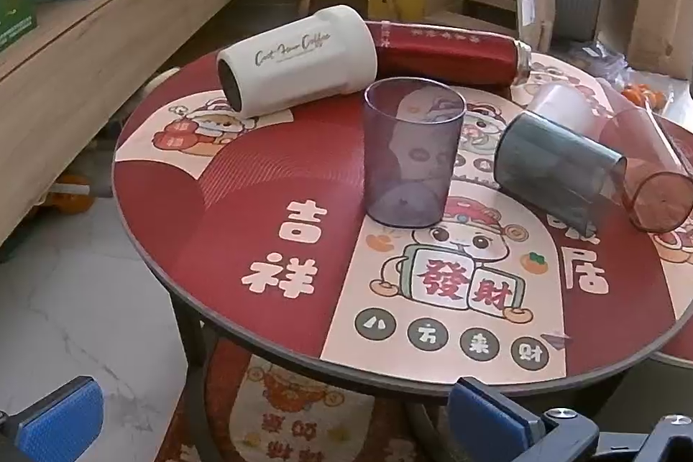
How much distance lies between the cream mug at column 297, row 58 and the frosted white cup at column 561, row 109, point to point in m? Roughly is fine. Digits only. 0.24
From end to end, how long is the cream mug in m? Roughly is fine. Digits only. 0.15
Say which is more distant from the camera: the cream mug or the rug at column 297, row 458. rug
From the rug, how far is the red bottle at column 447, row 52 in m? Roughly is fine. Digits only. 0.54
